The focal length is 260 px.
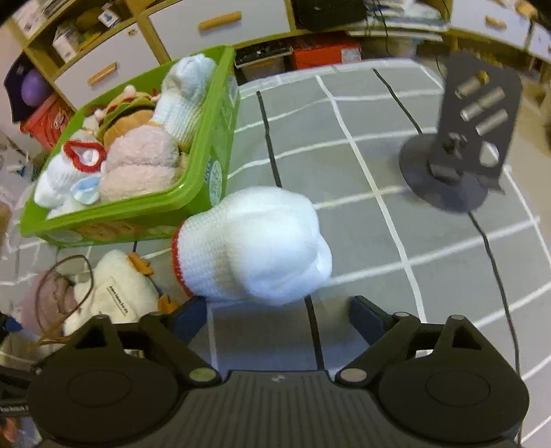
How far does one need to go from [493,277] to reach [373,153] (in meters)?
0.141

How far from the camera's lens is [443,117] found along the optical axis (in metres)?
0.118

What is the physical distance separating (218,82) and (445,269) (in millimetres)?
226

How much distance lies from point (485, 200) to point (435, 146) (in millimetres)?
83

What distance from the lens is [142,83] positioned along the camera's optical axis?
9.71 inches

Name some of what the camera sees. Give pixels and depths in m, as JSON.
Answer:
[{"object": "white knitted glove", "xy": [255, 241], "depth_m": 0.118}]

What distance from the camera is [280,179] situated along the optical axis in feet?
0.669

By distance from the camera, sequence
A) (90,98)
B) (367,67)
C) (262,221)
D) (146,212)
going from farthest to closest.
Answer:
(90,98)
(367,67)
(146,212)
(262,221)

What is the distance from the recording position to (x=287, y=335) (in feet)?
0.514

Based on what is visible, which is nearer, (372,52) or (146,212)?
(146,212)

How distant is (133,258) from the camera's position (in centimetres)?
17.7

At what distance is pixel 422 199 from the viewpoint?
0.570 ft

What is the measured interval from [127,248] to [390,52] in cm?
100.2

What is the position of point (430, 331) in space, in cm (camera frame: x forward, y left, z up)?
(7.6, -5.5, -3.3)

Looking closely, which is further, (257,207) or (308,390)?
(257,207)

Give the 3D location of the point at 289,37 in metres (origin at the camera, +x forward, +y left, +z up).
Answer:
(0.637, -0.037, 0.646)

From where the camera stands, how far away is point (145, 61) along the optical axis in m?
0.559

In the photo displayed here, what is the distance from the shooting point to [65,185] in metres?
0.191
